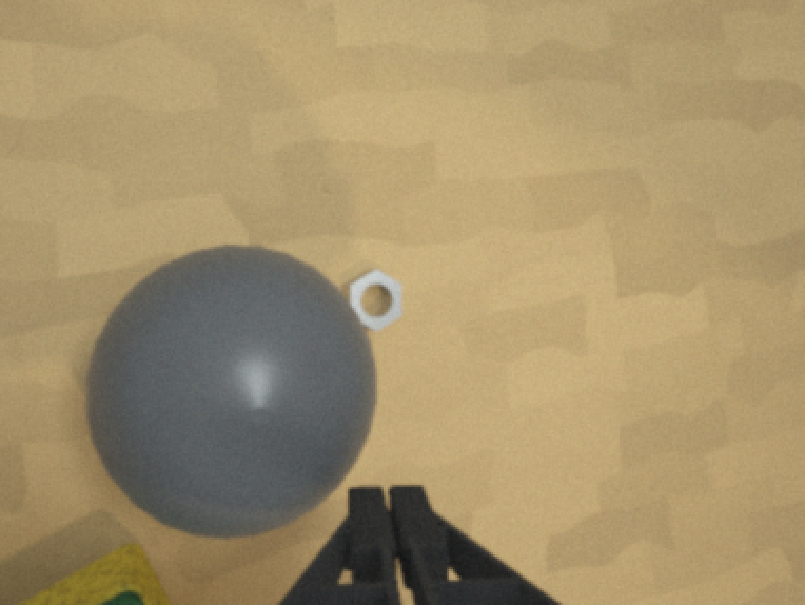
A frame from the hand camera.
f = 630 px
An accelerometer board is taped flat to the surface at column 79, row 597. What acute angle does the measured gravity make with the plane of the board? 0 degrees
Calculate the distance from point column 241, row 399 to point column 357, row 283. 7.4 centimetres
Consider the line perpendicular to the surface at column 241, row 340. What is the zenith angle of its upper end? 23 degrees
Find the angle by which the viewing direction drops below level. 68 degrees
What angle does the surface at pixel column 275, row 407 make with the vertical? 82 degrees
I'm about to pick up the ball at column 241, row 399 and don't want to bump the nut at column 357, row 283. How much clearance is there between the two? 1.3 centimetres
